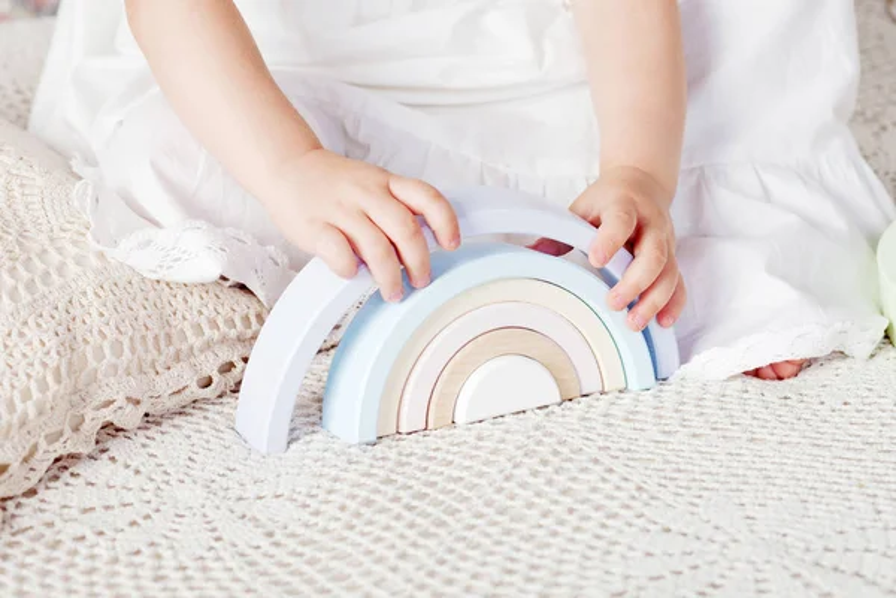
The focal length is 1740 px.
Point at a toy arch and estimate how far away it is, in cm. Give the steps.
Pixel: (341, 295)
Edge pixels: (245, 373), (592, 226)
Size in pixels = sqrt((592 - 245)^2 + (373 - 226)^2) = 377 px
True size: about 16.1 cm
Depth = focal length * true size / size in pixels = 1740 * 16.1 / 377 = 74.3 cm
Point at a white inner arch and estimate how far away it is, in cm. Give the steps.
Pixel: (481, 326)
Edge pixels: (408, 375), (578, 329)
Size in pixels = sqrt((578 - 408)^2 + (375 - 329)^2) = 176 px
True size: about 7.7 cm
Depth = focal length * true size / size in pixels = 1740 * 7.7 / 176 = 76.1 cm
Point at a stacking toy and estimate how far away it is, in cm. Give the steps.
Pixel: (454, 334)
Edge pixels: (245, 378), (669, 331)
Size in pixels = sqrt((669 - 245)^2 + (378 - 331)^2) = 427 px
True size: about 18.6 cm
Depth = focal length * true size / size in pixels = 1740 * 18.6 / 427 = 75.8 cm
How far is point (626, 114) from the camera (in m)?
0.853
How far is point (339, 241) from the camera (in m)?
0.728
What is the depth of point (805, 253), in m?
0.862
